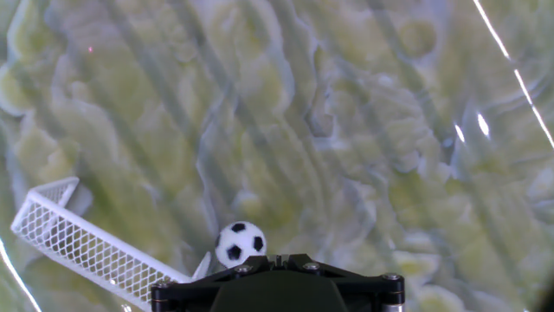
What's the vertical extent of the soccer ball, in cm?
2.8 cm
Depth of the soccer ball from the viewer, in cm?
27.3 cm
